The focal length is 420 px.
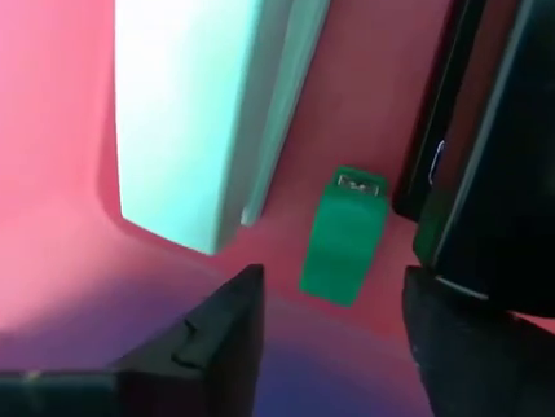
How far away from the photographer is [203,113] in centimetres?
8.8

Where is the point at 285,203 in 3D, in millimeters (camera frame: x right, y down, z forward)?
(3, -2, 139)

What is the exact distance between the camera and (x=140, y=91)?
0.09 metres

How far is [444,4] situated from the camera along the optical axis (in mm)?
105

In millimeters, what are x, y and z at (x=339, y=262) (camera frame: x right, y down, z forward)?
(18, 15, 119)

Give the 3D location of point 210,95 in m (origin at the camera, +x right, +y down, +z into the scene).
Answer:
(-0.014, -0.023, 0.085)

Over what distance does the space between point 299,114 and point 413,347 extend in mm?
72

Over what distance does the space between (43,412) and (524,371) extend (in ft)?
0.19

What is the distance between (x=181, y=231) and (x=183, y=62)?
0.05 m

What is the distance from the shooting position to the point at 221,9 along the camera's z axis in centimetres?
7.4

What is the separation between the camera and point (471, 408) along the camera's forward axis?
7.2 centimetres

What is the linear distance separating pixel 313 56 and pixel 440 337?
3.16 inches

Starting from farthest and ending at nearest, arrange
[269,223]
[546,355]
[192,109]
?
[269,223], [192,109], [546,355]

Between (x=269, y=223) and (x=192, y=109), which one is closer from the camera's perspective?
(x=192, y=109)

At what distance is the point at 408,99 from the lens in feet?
0.38

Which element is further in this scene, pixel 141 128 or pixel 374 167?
pixel 374 167

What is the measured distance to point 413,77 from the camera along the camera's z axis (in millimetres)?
114

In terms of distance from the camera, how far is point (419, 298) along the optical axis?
0.09 meters

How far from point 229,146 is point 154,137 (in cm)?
1.9

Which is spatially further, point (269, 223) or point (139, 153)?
point (269, 223)

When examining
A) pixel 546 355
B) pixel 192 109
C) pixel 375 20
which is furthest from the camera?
pixel 375 20

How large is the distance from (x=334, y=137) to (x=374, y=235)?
1.29 inches

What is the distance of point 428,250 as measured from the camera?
7.3 cm
